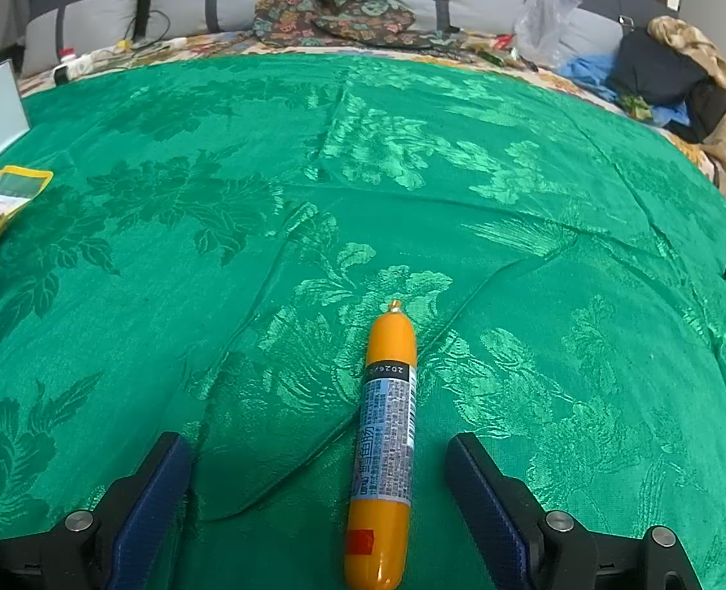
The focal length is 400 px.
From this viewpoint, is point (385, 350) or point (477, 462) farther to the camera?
point (385, 350)

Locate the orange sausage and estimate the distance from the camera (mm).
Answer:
(382, 463), 99 mm

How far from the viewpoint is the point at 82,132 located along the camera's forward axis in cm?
29.1

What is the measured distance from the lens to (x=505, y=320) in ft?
0.524

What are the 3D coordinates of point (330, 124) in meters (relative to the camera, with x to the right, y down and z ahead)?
(-0.021, -0.129, 0.281)

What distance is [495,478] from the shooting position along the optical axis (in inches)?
3.46

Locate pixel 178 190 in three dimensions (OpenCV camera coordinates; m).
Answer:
(-0.106, -0.064, 0.213)

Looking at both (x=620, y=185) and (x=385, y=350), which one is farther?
(x=620, y=185)

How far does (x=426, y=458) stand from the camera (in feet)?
0.386

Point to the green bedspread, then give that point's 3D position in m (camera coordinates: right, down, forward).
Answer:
[449,197], at (0.050, -0.055, 0.220)

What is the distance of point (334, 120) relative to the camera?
288 mm

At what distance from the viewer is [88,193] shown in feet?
0.698

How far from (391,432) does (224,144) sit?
0.760 ft

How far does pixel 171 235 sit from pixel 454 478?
16.8 cm

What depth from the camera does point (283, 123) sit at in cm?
28.0

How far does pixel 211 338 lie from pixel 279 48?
0.873 metres

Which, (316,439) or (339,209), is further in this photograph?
(339,209)

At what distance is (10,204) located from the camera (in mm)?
180

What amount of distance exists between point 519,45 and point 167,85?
0.977m
